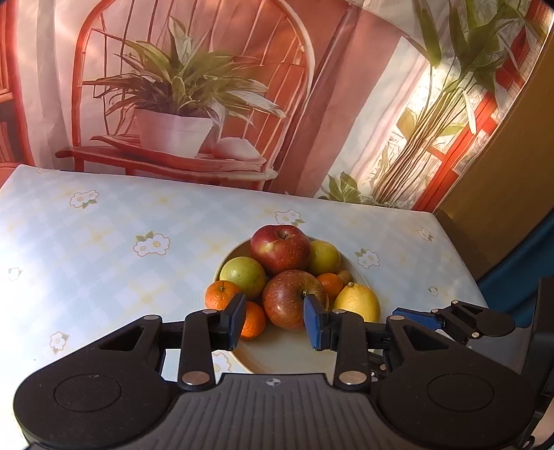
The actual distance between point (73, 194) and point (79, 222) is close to 6.0 cm.
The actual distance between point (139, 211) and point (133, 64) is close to 23.7 cm.
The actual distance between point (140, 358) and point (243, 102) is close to 42.1 cm.
